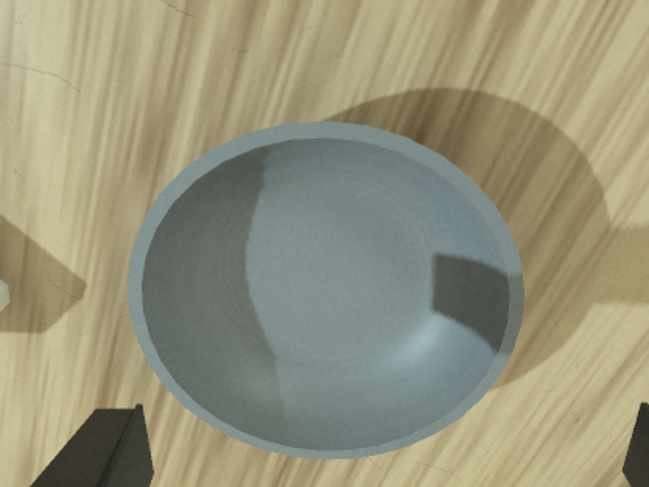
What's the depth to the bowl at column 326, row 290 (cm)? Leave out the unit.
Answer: 14.9
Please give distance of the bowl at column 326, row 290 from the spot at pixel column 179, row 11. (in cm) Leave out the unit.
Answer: 6.7
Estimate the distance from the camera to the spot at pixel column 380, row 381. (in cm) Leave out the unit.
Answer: 15.4
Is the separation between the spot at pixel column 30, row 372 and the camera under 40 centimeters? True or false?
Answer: True.
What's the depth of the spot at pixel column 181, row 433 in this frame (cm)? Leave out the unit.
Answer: 17.7
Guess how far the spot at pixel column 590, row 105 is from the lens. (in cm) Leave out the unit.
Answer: 13.1
